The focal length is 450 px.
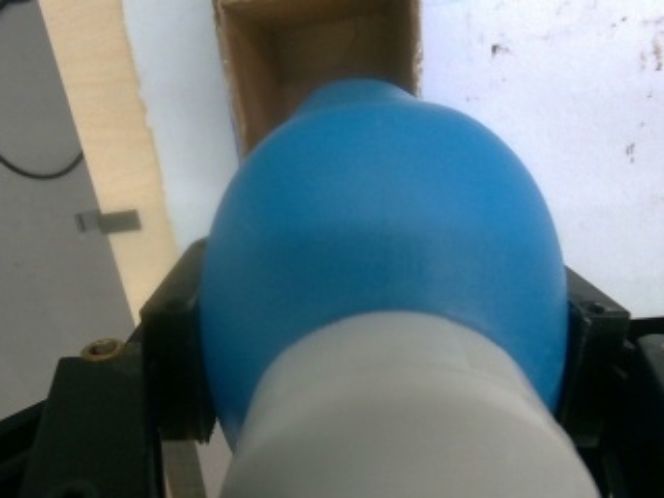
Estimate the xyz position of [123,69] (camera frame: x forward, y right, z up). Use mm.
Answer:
(405, -192, 165)

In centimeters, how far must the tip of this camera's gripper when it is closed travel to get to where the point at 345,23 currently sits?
31.5

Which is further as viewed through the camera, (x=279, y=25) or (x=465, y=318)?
(x=279, y=25)

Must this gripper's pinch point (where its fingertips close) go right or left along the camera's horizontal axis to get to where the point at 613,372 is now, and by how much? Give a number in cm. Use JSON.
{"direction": "right", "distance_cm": 4.3}

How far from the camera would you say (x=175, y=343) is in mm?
77

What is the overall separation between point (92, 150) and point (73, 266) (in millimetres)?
895

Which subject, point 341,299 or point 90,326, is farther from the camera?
point 90,326

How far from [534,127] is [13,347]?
1475 millimetres

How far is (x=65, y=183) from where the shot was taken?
3.651 feet

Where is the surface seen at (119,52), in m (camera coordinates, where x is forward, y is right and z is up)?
(0.401, -0.194, 0.178)

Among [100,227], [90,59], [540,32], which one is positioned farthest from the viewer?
[100,227]

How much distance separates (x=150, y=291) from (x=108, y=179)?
0.411 feet

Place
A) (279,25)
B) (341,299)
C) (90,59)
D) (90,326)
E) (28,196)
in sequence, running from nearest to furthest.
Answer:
1. (341,299)
2. (279,25)
3. (90,59)
4. (28,196)
5. (90,326)

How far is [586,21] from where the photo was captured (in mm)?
360

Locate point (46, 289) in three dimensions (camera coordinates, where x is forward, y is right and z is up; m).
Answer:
(1.212, -0.790, -0.112)

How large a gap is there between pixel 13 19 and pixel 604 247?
124.9 centimetres

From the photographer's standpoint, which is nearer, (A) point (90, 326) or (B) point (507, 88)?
(B) point (507, 88)

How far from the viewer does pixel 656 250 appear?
41.6 cm

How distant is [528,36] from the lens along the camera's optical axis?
36.5 centimetres

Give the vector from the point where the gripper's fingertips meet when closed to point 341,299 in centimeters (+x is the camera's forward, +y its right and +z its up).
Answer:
(-4.8, -0.4, 0.0)

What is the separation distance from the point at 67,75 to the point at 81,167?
78.4 centimetres

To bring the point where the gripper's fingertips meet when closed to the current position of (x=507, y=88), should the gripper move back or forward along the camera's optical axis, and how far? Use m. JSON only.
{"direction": "forward", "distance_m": 0.264}

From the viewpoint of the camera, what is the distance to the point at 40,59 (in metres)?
1.020

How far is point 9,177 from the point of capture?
111.4 centimetres

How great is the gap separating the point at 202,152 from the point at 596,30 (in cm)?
34.4

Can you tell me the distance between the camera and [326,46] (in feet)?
1.221

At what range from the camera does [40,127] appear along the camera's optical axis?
107.1cm
